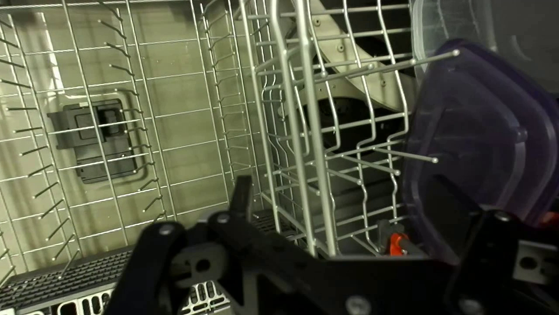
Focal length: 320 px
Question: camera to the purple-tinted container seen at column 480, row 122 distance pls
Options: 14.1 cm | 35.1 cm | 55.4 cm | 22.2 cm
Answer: 22.2 cm

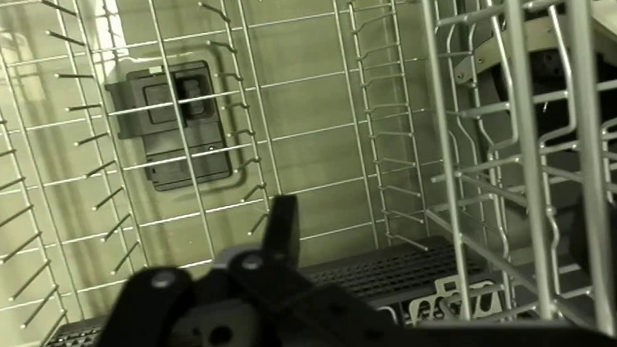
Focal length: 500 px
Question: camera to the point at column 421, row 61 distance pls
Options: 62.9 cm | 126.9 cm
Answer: 62.9 cm

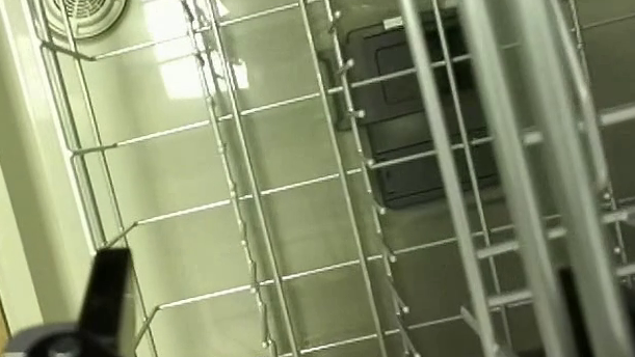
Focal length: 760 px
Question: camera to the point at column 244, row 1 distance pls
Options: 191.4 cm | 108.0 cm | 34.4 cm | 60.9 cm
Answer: 60.9 cm

